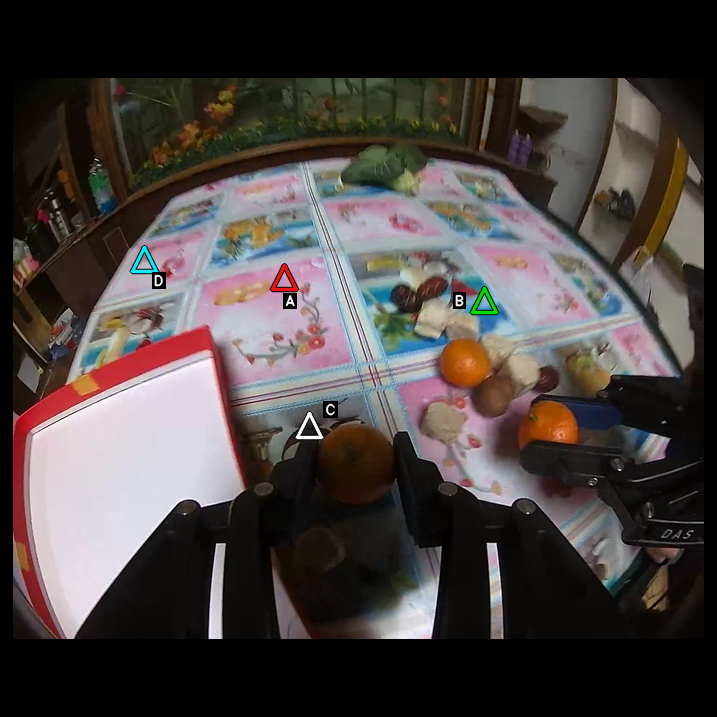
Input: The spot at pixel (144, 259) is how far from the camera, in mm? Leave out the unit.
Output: 254
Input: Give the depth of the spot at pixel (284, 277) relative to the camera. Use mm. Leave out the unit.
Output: 223
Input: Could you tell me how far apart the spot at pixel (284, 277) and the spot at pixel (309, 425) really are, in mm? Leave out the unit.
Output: 141
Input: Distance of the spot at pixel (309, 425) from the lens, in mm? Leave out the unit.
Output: 149
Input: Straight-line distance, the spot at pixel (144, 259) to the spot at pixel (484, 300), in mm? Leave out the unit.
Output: 415
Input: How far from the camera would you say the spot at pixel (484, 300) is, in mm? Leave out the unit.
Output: 213
